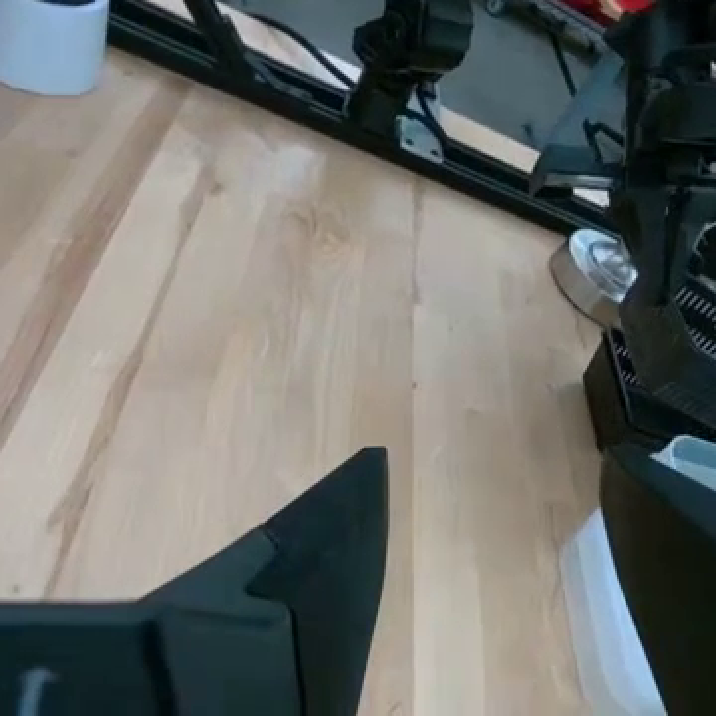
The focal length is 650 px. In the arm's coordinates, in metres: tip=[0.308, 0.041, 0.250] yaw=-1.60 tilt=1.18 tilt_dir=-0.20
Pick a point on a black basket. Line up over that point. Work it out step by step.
Black basket: pixel (715, 366)
Going straight down, the gripper lands: below the picture
Gap right in the picture ~ 0.238 m
Gap up in the picture ~ 0.228 m
Picture right, in the arm's axes = (cos(yaw), sin(yaw)) = (cos(-1.60), sin(-1.60)) = (-0.029, -1.000)
Picture up, in the arm's axes = (-sin(yaw), cos(yaw)) = (1.000, -0.029)
Move = gap right * picture right + gap up * picture up = 0.238 * (-0.029, -1.000) + 0.228 * (1.000, -0.029) = (0.221, -0.245) m
Target = tip + move = (0.308, 0.041) + (0.221, -0.245) = (0.529, -0.204) m
Distance to move = sqrt(0.221**2 + (-0.245)**2) = 0.330 m
Lined up already (within 0.02 m)? 0.330 >= 0.02, so no
